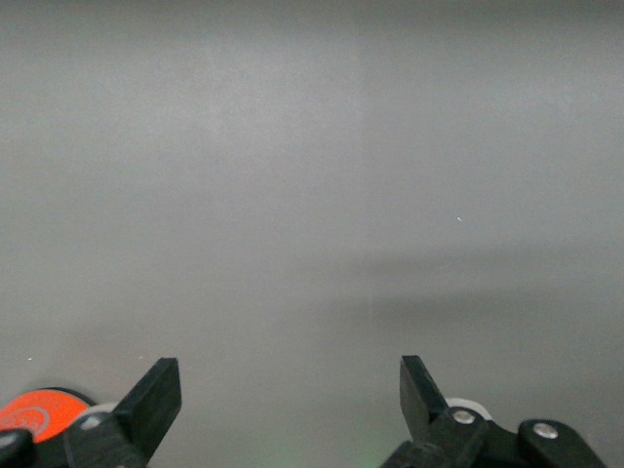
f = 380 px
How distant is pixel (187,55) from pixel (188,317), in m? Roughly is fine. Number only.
0.39
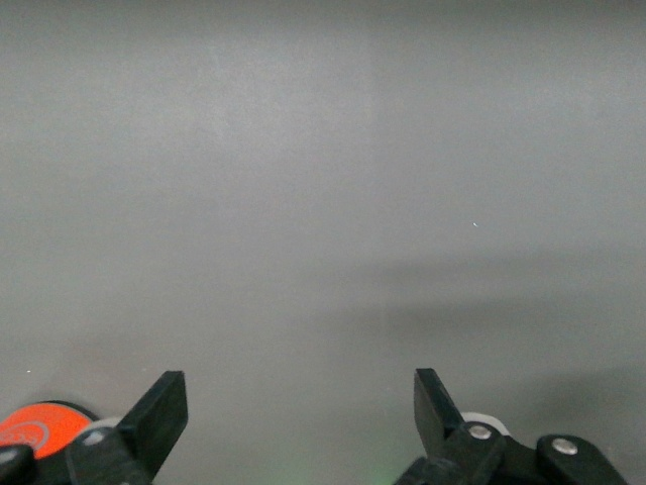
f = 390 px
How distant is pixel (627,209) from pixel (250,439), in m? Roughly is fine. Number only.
0.66
